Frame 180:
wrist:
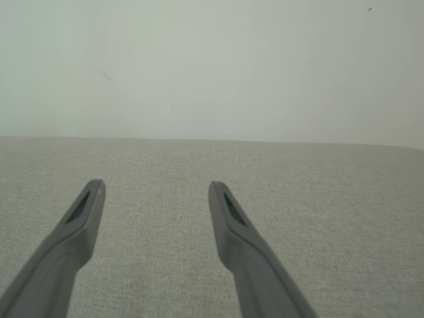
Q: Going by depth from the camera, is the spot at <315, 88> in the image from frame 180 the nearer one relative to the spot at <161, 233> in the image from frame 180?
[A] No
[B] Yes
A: [A] No
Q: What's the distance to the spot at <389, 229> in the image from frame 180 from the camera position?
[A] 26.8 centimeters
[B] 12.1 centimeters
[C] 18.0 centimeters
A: [A] 26.8 centimeters
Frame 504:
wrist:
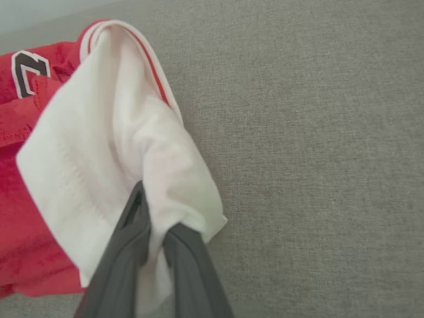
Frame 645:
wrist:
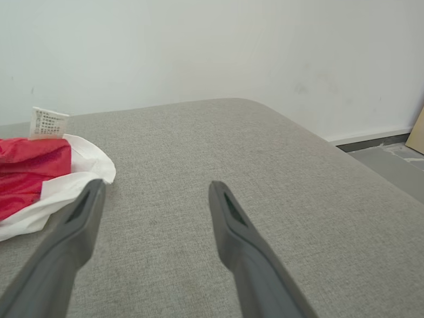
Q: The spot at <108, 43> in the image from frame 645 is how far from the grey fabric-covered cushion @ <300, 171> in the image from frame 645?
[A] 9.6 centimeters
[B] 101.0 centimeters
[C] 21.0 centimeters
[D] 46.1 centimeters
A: [D] 46.1 centimeters
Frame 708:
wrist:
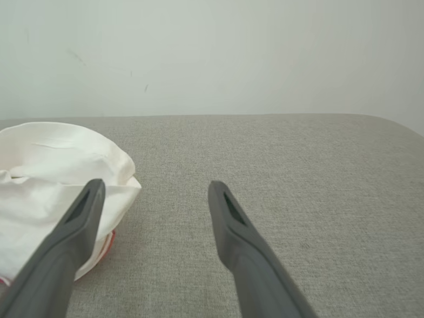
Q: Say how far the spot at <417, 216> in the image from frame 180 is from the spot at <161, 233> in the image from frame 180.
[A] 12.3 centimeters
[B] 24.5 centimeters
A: [B] 24.5 centimeters
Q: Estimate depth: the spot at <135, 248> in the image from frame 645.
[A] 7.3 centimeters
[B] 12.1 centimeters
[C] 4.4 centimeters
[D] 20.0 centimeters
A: [D] 20.0 centimeters
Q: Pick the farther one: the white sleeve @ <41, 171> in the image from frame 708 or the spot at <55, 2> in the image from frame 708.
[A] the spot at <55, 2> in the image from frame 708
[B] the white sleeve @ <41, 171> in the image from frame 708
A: [A] the spot at <55, 2> in the image from frame 708
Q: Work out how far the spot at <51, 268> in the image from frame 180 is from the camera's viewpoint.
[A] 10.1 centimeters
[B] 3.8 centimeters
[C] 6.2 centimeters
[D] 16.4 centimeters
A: [C] 6.2 centimeters
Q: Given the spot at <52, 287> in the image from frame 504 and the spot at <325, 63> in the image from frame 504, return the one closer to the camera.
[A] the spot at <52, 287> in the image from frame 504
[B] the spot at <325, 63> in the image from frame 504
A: [A] the spot at <52, 287> in the image from frame 504
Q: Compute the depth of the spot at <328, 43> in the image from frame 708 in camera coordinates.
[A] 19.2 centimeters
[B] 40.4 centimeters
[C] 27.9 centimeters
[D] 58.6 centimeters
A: [D] 58.6 centimeters
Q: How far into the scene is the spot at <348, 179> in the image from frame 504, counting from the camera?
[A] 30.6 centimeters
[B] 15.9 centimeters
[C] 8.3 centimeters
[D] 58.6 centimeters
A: [B] 15.9 centimeters
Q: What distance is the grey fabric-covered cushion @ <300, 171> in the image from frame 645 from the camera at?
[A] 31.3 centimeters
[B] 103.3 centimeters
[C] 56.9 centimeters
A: [A] 31.3 centimeters
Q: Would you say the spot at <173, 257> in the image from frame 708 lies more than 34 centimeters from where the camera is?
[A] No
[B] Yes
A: [A] No
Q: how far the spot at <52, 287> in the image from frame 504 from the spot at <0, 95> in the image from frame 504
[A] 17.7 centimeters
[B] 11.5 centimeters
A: [B] 11.5 centimeters
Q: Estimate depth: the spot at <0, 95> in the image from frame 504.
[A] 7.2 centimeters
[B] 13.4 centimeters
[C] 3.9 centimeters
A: [B] 13.4 centimeters
